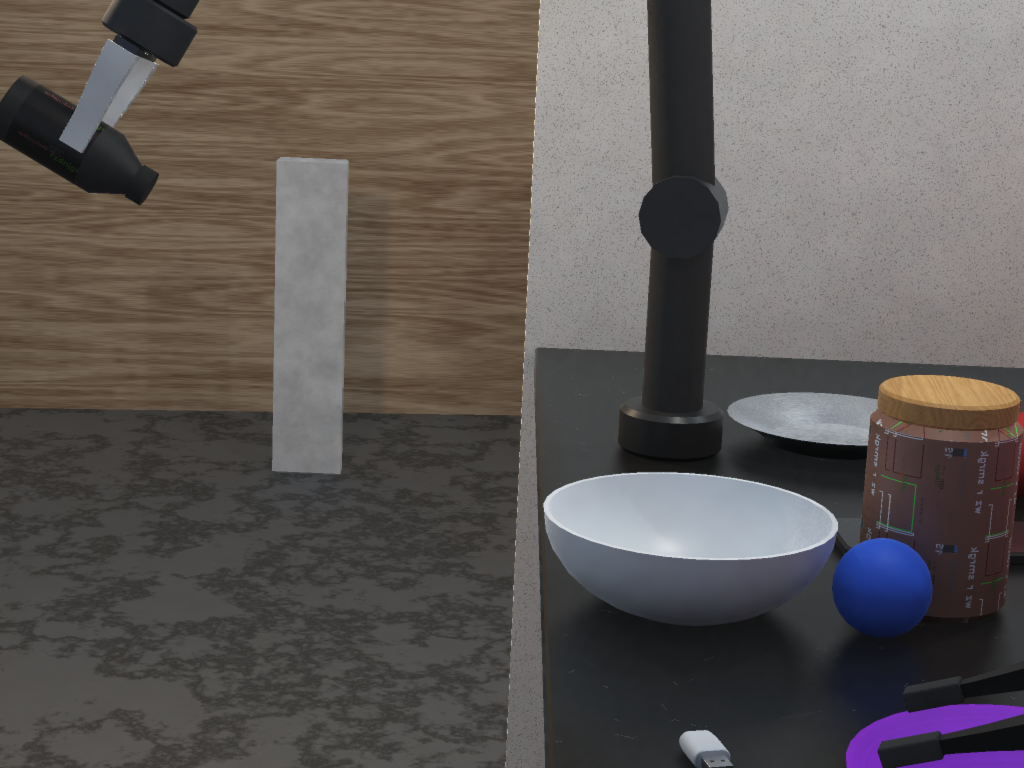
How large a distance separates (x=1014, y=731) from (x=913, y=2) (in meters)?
1.26

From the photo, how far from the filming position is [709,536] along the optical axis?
3.978 ft

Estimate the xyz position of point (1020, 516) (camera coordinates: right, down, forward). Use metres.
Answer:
(0.358, 0.093, 1.361)

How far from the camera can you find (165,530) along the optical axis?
3395 millimetres

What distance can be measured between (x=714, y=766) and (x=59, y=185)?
3389 mm

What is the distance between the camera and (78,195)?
4087 millimetres

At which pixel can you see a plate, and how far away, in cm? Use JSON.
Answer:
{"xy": [810, 422], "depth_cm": 158.3}

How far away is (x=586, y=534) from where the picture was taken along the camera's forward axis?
118.9 cm

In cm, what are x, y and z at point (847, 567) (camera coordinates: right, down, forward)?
(19.1, 10.4, 109.7)

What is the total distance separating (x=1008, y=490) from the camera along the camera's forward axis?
3.703 ft

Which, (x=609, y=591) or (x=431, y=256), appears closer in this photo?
(x=609, y=591)

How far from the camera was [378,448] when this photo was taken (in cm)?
398.3

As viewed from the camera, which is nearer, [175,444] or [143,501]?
[143,501]

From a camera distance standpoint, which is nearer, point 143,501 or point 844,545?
point 844,545

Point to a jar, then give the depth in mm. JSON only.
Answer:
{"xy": [947, 485], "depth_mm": 1113}

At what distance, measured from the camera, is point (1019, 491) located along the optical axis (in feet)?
4.55

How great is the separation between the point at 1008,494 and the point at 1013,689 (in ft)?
1.60

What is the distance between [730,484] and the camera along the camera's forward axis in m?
1.22

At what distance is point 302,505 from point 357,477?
217 millimetres
